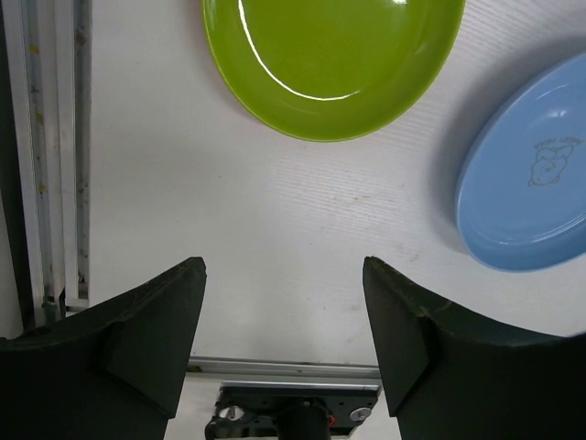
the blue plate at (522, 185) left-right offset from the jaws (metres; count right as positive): +0.20
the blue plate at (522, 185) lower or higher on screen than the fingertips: higher
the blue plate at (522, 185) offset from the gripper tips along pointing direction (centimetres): 14
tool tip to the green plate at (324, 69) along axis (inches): 5
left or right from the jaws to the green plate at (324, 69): right
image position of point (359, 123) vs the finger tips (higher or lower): higher
